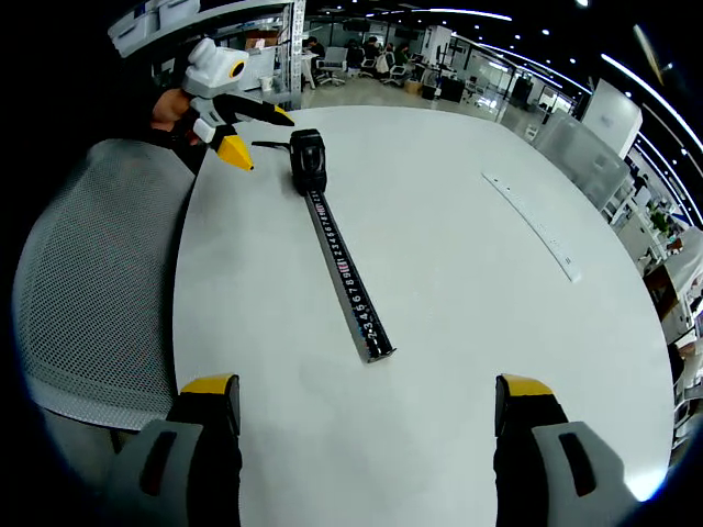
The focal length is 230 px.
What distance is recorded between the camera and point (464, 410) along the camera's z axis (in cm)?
18.2

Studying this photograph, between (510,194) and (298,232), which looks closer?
(298,232)

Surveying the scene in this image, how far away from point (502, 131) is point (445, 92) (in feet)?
13.543

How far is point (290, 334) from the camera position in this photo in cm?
21.3

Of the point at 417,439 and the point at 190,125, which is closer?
the point at 417,439

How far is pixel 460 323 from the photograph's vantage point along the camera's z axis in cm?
23.6

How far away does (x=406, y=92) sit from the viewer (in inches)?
138.12

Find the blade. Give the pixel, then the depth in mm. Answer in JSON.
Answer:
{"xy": [342, 269], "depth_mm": 247}

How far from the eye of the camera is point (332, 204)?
0.320m

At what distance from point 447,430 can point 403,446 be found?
45mm

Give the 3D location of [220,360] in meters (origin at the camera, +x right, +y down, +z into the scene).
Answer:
(-0.138, 0.090, 0.187)

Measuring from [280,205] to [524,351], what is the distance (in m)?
0.378

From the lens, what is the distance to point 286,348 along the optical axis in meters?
0.204

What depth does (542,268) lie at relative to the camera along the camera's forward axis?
0.299 metres

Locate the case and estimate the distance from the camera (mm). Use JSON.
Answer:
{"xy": [307, 146], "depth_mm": 279}

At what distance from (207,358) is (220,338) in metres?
0.026

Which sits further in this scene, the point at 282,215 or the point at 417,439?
the point at 282,215

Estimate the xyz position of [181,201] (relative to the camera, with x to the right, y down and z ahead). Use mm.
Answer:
(-321, -123, 315)

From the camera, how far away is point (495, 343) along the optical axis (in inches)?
8.84
